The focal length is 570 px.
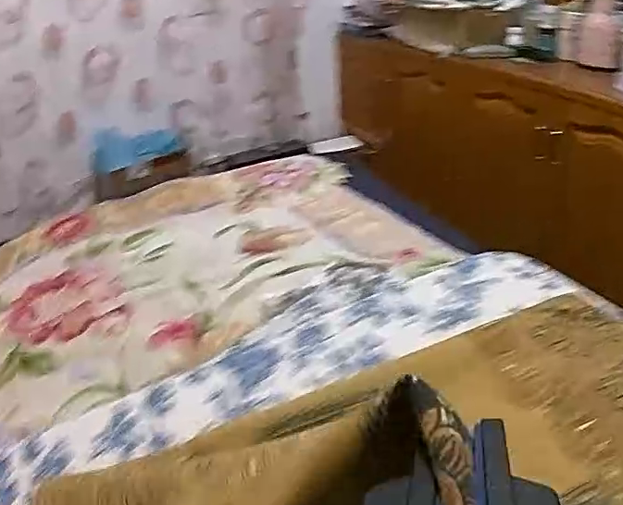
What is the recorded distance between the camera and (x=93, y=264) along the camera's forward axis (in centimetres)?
117.5

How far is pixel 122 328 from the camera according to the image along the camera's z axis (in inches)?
37.62

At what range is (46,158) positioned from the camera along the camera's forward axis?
185.1cm

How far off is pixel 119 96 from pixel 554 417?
190.2cm

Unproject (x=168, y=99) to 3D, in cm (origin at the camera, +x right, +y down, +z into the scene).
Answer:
(-53.6, -54.5, 198.6)

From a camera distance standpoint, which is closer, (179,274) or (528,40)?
(179,274)

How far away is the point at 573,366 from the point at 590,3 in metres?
1.509

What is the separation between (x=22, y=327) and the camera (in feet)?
3.237

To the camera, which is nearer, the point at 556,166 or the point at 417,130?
the point at 556,166

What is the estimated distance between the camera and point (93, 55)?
1811mm

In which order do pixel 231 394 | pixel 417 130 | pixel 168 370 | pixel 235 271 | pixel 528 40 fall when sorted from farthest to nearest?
pixel 417 130, pixel 528 40, pixel 235 271, pixel 168 370, pixel 231 394

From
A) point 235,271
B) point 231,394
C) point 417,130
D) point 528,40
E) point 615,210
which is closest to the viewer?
point 231,394

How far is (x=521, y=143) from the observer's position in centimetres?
152.8

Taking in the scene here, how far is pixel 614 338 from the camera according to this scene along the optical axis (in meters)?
0.399

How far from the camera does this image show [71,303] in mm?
1046

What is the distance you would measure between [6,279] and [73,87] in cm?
91.9

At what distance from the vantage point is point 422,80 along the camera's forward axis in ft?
6.011

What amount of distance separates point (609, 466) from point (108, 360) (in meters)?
0.779

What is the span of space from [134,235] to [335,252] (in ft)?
1.557

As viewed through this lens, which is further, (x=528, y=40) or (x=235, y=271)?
(x=528, y=40)

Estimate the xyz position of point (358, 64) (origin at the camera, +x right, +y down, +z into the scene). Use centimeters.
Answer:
(15.4, -72.2, 212.9)

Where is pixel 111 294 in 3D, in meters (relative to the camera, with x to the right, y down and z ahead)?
(-0.389, 0.072, 1.060)

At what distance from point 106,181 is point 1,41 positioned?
63.2 centimetres
